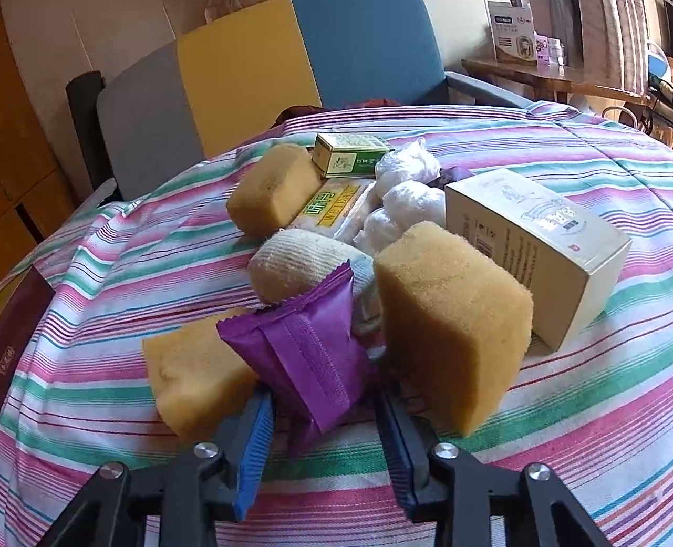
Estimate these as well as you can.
What is the depth value of the spot at 251,345?

around 0.102 m

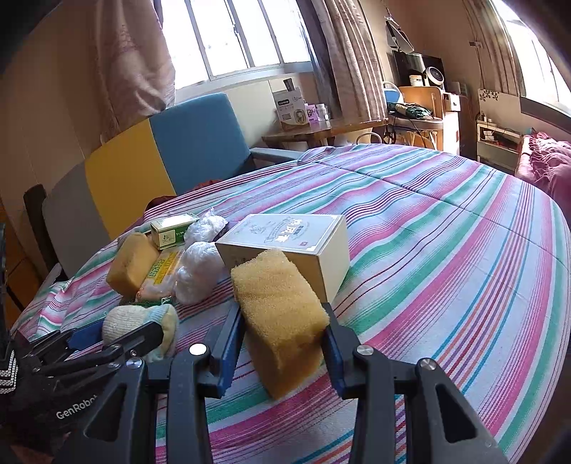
What is the depth value of the spot at 413,165?

around 0.344 m

